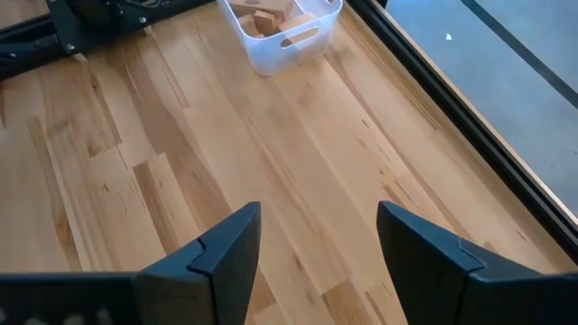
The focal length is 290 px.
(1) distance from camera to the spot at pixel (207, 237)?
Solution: 7.5 centimetres, roughly.
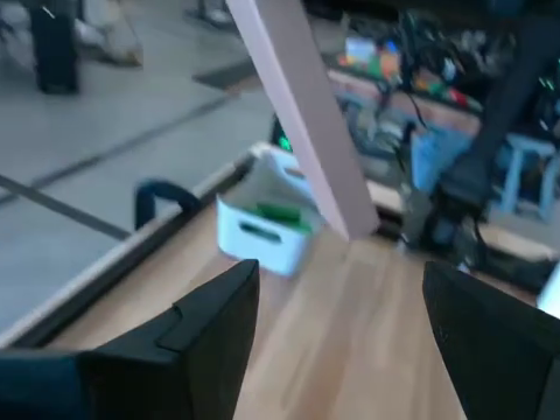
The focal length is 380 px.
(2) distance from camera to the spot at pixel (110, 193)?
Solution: 211.6 centimetres, roughly.
